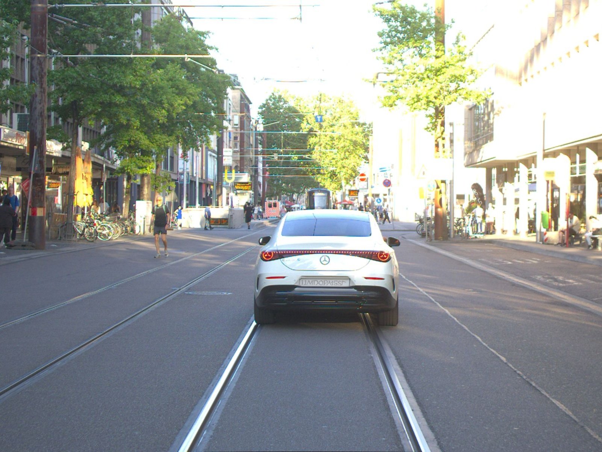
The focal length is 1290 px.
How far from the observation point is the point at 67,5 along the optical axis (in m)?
45.7

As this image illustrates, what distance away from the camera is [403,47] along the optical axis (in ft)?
198

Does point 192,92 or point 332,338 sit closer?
point 332,338

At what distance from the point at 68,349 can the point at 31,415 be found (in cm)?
431

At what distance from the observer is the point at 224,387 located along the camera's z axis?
422 inches

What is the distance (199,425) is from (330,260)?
6418mm

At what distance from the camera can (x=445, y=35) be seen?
5914cm

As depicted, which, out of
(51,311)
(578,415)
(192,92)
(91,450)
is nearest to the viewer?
(91,450)

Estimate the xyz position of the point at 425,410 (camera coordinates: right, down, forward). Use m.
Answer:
(0.93, 1.37, 9.67)

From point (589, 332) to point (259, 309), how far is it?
4890 mm

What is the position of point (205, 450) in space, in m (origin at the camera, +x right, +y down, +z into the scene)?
(-0.61, 1.41, 8.19)

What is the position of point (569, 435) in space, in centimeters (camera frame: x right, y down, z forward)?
(183, 142, 879)

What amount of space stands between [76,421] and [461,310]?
1123 cm

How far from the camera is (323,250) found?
15.2 meters

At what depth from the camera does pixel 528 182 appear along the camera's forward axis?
215ft

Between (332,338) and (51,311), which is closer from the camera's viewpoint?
(332,338)

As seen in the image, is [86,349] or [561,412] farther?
[86,349]

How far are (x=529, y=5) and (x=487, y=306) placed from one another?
44.4m

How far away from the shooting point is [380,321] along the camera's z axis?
17371 millimetres

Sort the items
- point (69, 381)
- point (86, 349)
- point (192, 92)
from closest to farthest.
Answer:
point (69, 381) < point (86, 349) < point (192, 92)

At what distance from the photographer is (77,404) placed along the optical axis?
9.84 meters

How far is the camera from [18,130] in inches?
1684

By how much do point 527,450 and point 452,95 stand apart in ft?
170
